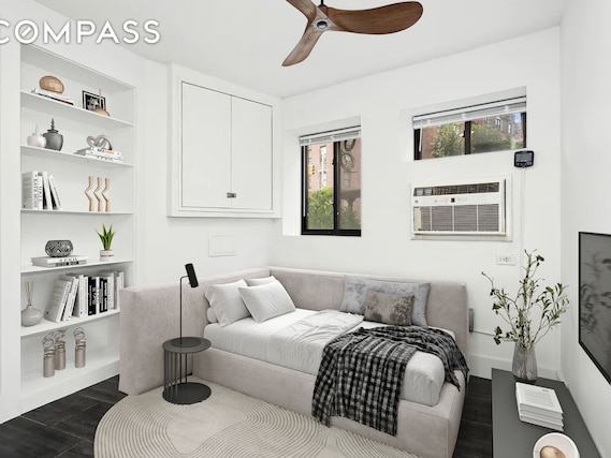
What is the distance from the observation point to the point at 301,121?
13.3ft

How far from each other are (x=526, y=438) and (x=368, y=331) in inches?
44.1

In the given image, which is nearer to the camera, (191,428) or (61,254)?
(191,428)

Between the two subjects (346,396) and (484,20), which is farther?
(484,20)

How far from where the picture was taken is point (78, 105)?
2.98m

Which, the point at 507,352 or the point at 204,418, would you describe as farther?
the point at 507,352

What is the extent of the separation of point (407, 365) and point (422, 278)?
1.25 m

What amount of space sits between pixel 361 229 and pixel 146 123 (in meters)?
2.18

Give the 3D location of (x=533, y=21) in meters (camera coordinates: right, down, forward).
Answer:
(1.61, -1.47, 2.56)

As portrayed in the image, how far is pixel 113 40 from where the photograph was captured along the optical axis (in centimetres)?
283

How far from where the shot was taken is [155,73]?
10.6ft

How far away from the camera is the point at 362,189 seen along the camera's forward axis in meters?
3.58

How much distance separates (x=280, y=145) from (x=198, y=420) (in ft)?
9.64

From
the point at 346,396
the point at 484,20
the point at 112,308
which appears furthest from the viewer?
the point at 112,308

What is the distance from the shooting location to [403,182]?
3.32 m

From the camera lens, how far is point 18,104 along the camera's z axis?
2361 millimetres

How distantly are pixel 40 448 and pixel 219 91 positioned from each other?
10.1 ft

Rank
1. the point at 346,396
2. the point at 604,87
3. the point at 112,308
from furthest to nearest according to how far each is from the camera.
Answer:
1. the point at 112,308
2. the point at 346,396
3. the point at 604,87

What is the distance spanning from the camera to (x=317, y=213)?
429 cm

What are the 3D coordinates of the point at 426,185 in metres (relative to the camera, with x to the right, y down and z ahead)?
(1.06, -0.38, 3.16)

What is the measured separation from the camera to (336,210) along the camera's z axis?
410 centimetres

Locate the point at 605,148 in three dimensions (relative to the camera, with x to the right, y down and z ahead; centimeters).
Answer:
(128, -34, 154)

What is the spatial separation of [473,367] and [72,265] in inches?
125
